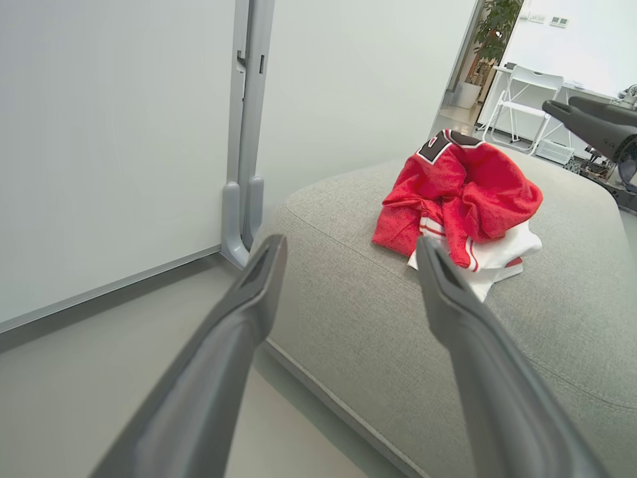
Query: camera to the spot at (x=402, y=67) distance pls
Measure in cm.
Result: 99.9
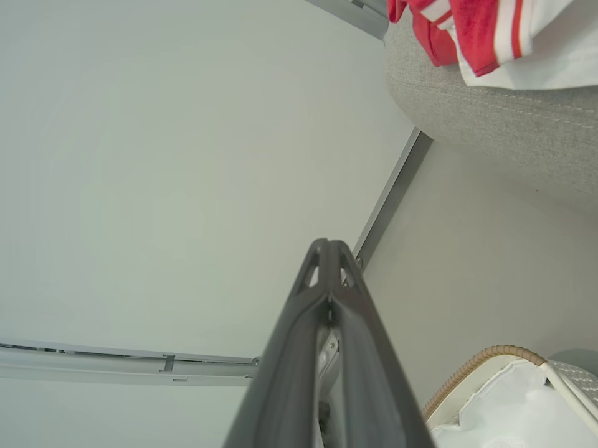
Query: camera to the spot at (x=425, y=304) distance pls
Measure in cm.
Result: 65.2
